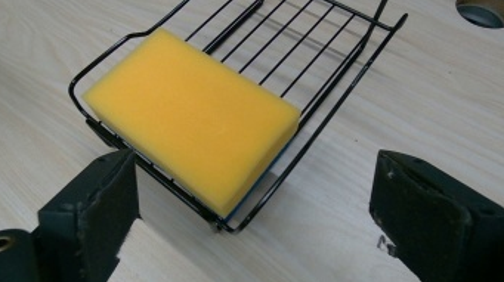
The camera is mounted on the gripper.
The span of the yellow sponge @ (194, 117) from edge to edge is 7 cm.
